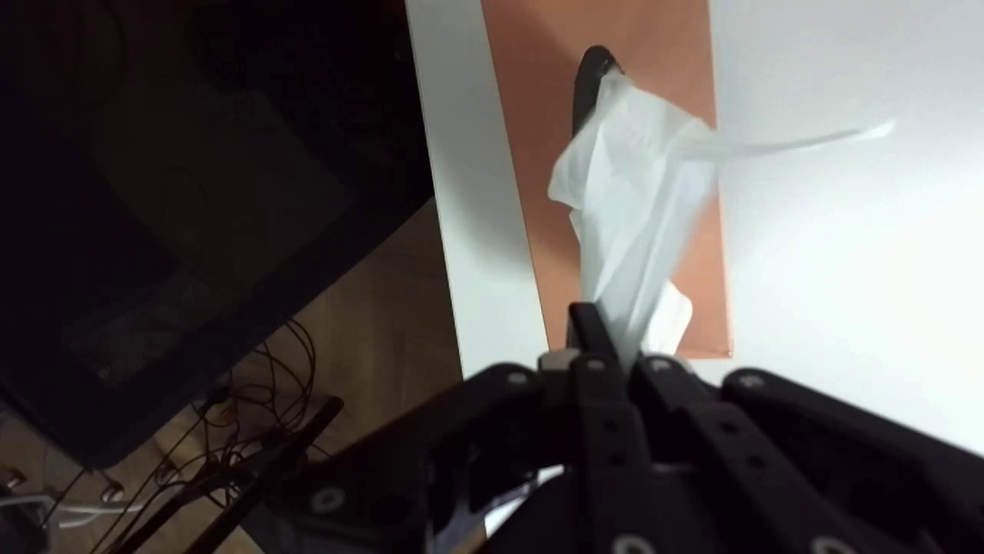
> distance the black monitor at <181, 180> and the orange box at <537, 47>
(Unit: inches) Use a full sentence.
Between the black monitor at <181, 180> and the orange box at <537, 47>, the distance is 14.4 inches.
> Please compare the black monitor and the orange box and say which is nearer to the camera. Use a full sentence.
When the black monitor and the orange box are compared by distance to the camera, the closer is the orange box.
